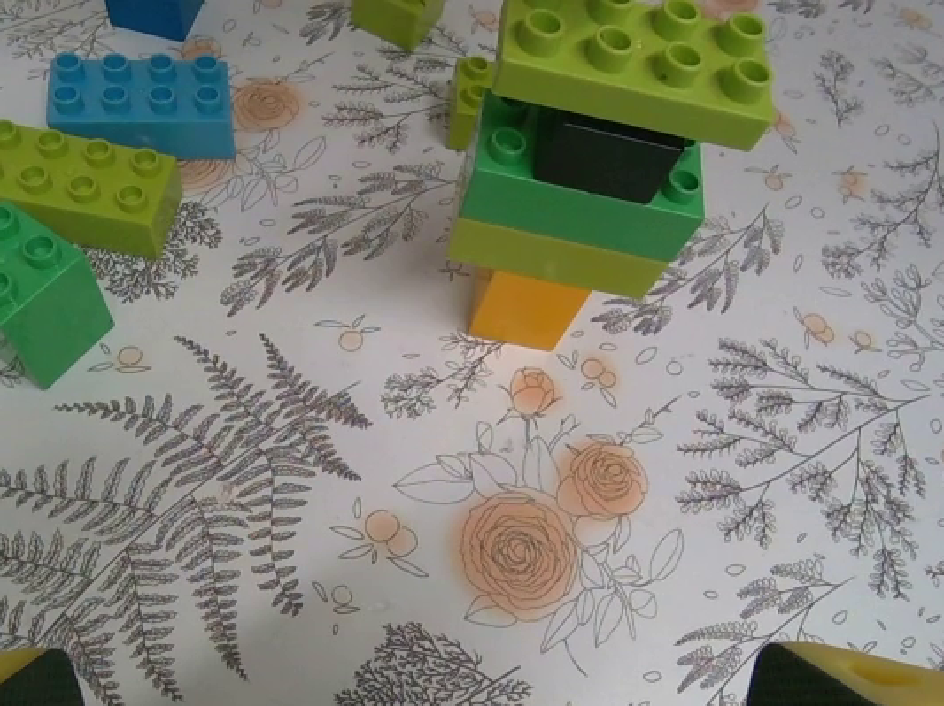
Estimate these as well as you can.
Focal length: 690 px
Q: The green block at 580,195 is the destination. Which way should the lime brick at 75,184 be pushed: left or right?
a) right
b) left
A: a
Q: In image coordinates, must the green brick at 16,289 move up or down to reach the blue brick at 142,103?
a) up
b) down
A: a
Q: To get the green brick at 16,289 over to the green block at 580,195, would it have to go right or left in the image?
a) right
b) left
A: a
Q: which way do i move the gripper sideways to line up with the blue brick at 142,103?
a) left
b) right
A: a
